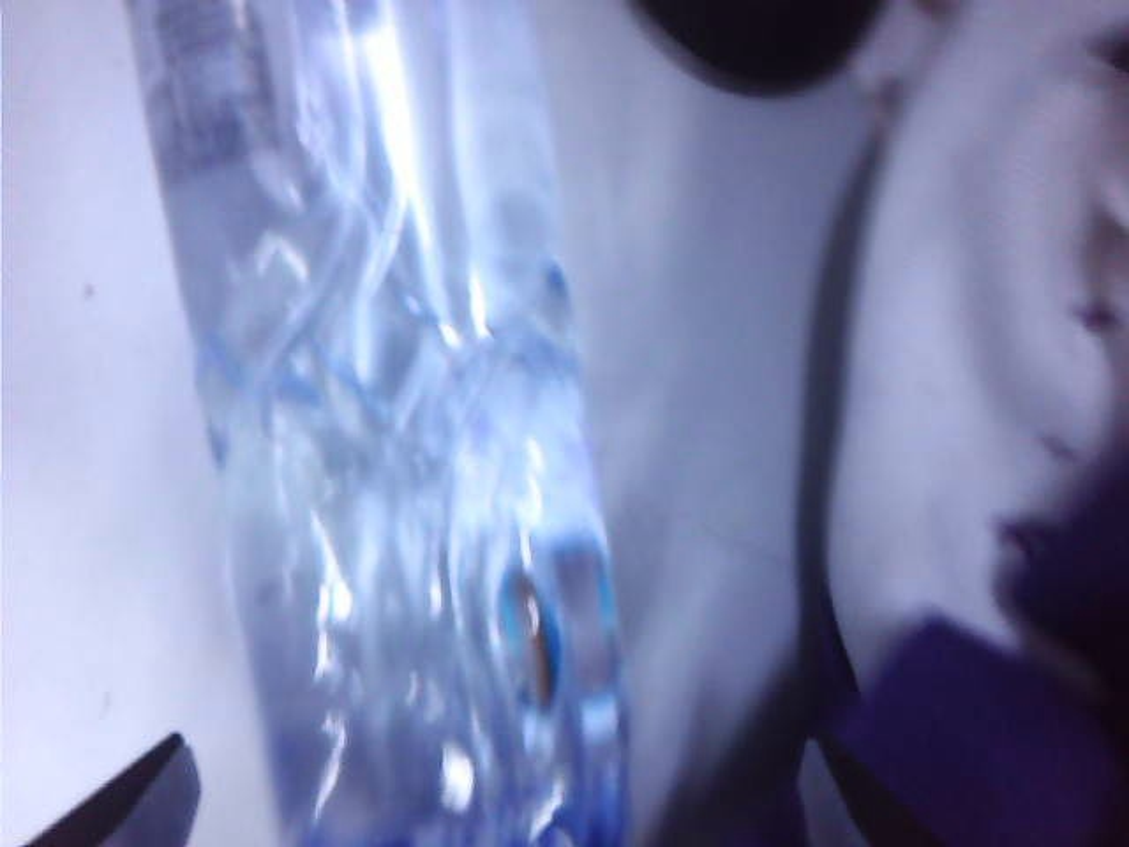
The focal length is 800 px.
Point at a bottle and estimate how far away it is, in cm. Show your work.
Pixel: (355, 154)
Opposite edges: (211, 446), (580, 392)
Size in pixels = sqrt((580 - 211)^2 + (446 - 392)^2) = 373 px
Actual size ≈ 7.0 cm
Distance = focal length * actual size / size in pixels = 800 * 7.0 / 373 = 15.0 cm
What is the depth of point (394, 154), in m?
0.15
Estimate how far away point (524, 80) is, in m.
0.16
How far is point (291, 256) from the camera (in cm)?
14.9
